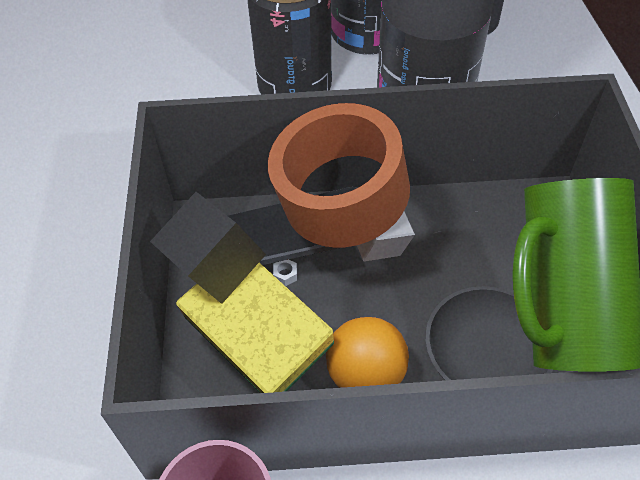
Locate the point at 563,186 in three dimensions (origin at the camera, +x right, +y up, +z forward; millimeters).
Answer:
(145, 32, 424)

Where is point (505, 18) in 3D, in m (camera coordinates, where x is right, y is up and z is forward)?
(0.209, 0.250, 0.805)

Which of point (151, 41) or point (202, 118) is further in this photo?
point (151, 41)

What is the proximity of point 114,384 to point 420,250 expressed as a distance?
0.295 m

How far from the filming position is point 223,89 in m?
0.746

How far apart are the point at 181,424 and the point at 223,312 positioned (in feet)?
0.305

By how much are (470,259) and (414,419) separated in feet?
0.657

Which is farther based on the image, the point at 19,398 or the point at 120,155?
the point at 120,155

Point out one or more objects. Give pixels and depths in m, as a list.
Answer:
- nut [283,266]: 0.605 m
- block [208,247]: 0.470 m

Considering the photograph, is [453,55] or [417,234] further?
[417,234]

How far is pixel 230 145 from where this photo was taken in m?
0.602

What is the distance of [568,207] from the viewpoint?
0.422m

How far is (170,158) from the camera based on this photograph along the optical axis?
61.0 centimetres

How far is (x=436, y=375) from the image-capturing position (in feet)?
1.801

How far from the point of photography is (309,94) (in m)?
0.566

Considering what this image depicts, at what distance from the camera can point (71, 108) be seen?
73.4 centimetres

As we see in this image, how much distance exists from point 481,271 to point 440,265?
3.5 cm

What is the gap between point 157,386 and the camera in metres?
0.538
